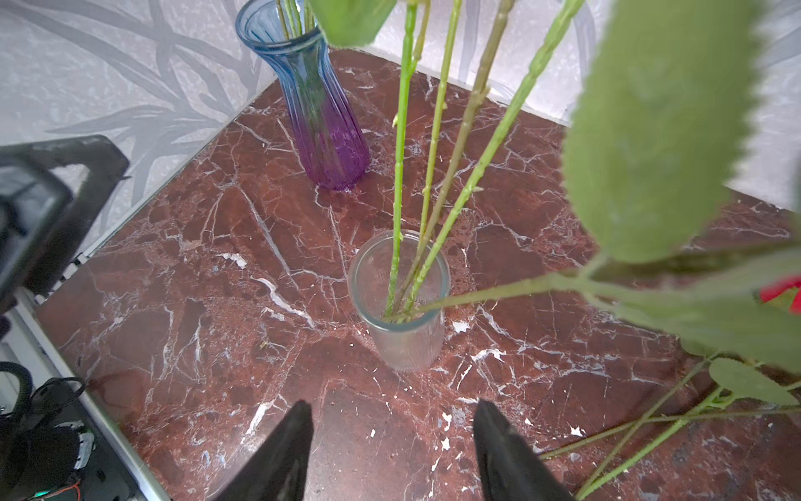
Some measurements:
**Right or left: which way to slide the gripper toward the purple vase at column 329, row 140?
[A] left [B] right**
[A]

**What left/right and up/down correction puts the green stem at column 615, row 430 dead ahead of the jaws?
[A] left by 24.5 centimeters; down by 20.8 centimeters [B] right by 24.5 centimeters; down by 20.8 centimeters [C] left by 24.5 centimeters; up by 20.8 centimeters [D] right by 24.5 centimeters; up by 20.8 centimeters**
[B]

**vertical offset of the purple vase at column 329, row 140 from the tool axis in the end effector's frame?
[A] down by 4.3 centimeters [B] up by 4.3 centimeters**
[B]

**Distance the end effector must still advance to draw even with the green stem at column 615, row 430?
[A] 12.5 centimeters [B] 20.6 centimeters**
[A]

